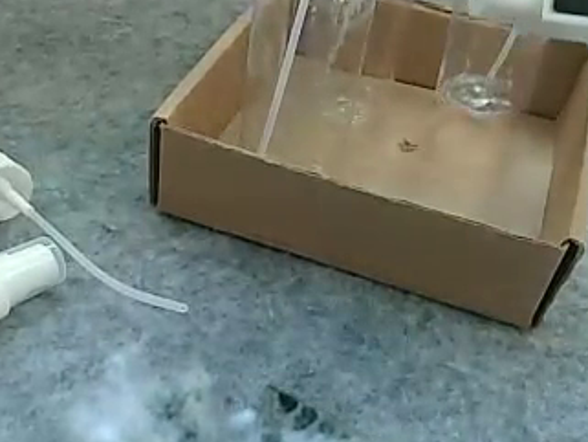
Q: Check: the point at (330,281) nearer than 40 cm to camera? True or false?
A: True.
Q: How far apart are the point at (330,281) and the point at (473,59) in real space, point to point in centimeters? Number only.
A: 12.7
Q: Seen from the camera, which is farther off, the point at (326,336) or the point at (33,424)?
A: point at (326,336)
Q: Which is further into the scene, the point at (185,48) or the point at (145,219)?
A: point at (185,48)
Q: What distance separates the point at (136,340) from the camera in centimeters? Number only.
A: 27.0
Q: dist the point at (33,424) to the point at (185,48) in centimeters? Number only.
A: 24.4
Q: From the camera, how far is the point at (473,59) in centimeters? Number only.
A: 36.7
